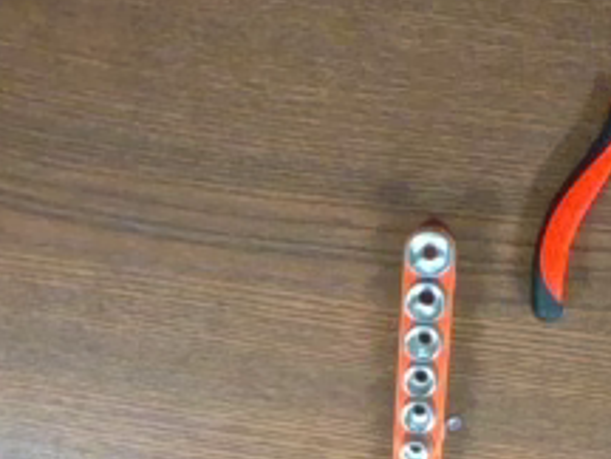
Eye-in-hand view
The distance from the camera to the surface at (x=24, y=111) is 35.7 centimetres.
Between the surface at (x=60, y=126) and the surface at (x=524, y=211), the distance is 16.9 centimetres.
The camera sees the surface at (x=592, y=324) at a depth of 31.8 centimetres.
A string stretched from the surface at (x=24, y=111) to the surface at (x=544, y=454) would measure 22.4 centimetres.
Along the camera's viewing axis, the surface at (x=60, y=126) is 35.4 centimetres out.
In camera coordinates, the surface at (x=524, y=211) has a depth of 32.1 centimetres.
